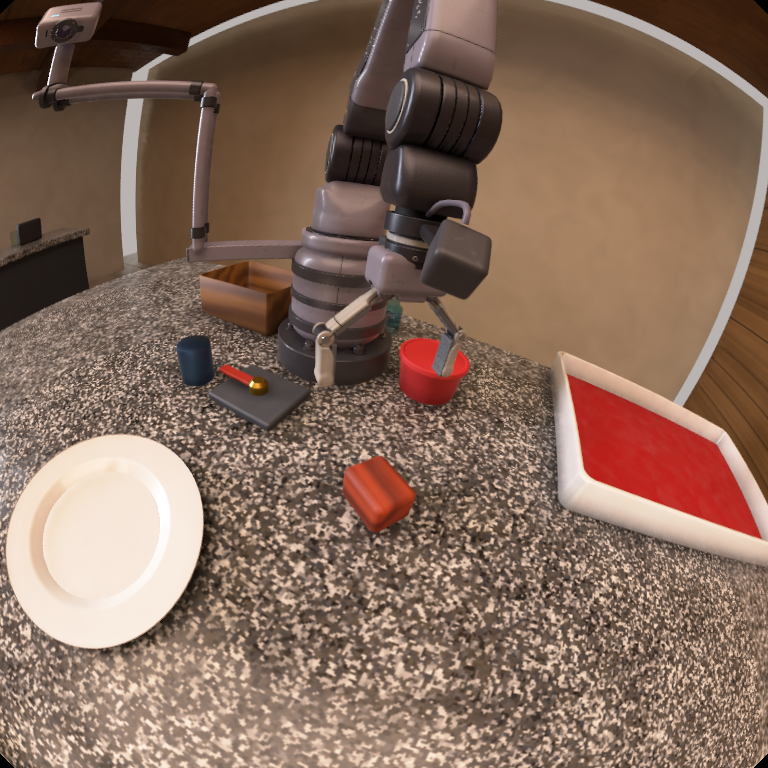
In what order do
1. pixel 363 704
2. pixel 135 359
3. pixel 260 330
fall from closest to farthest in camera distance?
pixel 363 704
pixel 135 359
pixel 260 330

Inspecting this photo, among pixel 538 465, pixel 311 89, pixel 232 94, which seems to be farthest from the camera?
pixel 232 94

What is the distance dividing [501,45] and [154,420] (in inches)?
115.70

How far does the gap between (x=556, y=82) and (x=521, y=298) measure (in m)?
1.759

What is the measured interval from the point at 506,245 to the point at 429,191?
232.4 cm

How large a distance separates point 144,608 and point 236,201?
143.25 inches

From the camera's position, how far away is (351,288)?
1.428 ft

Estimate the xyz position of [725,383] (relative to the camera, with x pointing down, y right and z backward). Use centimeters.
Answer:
(-0.3, 216.2, -120.4)

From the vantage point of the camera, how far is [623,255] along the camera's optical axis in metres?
1.750

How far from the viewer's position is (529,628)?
223 millimetres

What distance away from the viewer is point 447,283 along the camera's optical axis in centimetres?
13.0

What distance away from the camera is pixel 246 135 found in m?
2.364

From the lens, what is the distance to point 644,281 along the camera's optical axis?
5.750 feet

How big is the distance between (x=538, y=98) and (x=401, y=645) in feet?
9.097

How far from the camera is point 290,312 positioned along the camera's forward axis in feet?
1.616

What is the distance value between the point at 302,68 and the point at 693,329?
4.027 m

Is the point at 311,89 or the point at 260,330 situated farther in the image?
the point at 311,89

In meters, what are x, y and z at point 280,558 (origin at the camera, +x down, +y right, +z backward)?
(0.162, -0.096, -0.258)

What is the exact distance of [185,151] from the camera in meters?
2.679

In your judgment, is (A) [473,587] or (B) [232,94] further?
(B) [232,94]

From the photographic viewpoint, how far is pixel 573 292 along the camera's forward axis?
2051mm

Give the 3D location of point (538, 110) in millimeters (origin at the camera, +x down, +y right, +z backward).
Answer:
(-1928, 1089, -1494)
